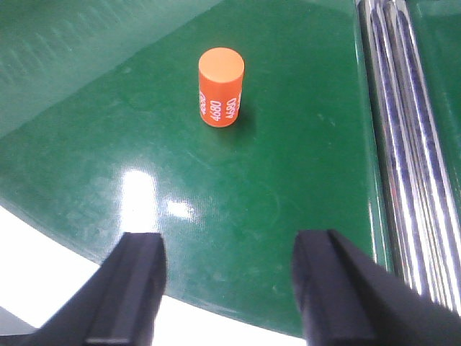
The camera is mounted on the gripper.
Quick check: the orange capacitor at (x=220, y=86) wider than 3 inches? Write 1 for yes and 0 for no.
0

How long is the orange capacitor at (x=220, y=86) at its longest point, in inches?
About 3.4 inches.

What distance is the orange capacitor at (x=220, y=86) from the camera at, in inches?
About 13.5 inches.

